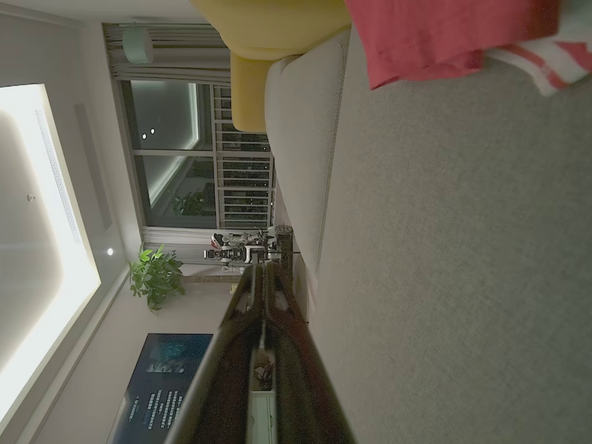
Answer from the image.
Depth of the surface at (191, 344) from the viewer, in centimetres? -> Looks like 303.8 centimetres.
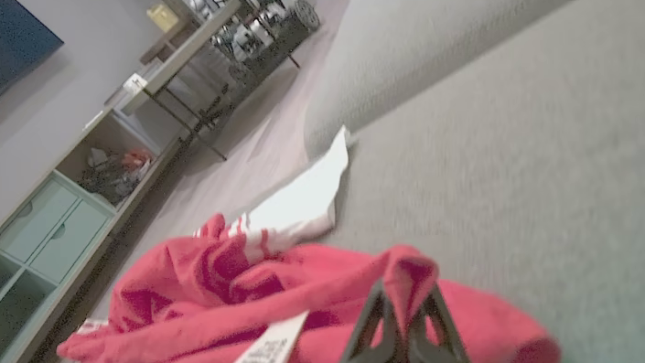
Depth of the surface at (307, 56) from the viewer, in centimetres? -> Looks like 273.8 centimetres.
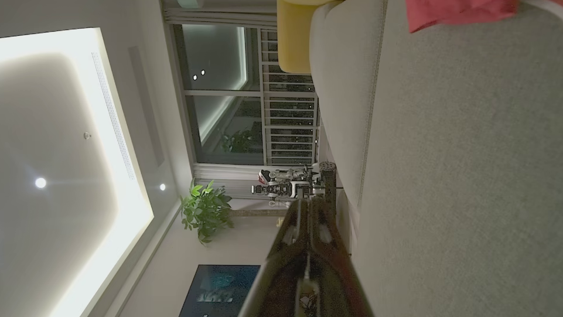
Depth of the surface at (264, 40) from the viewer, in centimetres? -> Looks like 398.7 centimetres.
